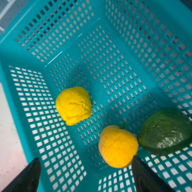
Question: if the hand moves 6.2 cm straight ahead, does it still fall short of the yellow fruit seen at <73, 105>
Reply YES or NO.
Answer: YES

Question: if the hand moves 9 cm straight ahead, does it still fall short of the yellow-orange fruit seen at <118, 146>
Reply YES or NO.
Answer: NO

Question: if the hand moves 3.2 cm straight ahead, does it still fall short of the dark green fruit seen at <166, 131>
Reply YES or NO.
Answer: YES

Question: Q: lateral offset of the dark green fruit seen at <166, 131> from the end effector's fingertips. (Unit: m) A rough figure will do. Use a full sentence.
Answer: Measured left/right from the fingertips, the dark green fruit seen at <166, 131> sits 0.11 m right.

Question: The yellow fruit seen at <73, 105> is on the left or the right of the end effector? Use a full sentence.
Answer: To center on the yellow fruit seen at <73, 105>, the arm must translate left.

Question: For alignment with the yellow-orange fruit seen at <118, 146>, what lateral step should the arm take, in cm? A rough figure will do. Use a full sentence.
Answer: The left/right gap between the gripper fingers and the yellow-orange fruit seen at <118, 146> measures 5 cm right.

